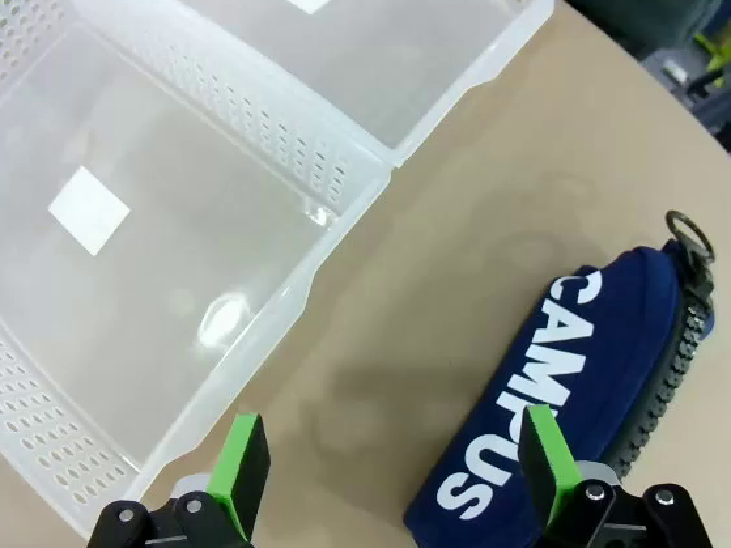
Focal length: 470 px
Prompt: i need the depth for pixel 566,25
Measure in millimetres. Leave out the unit.
Response: 317

Prompt: Camera distance of pixel 156,157 (millimetres)? Leave out the unit.
Response: 261

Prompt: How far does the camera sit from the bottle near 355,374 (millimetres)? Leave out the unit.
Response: Not visible.

Prompt: From where the camera is, is the pouch near 569,381 the more distant one compared to pixel 239,222?
Response: No.

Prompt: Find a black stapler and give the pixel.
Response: Not in the image.

Prompt: Locate any basket walls with one point.
Response: 296,291

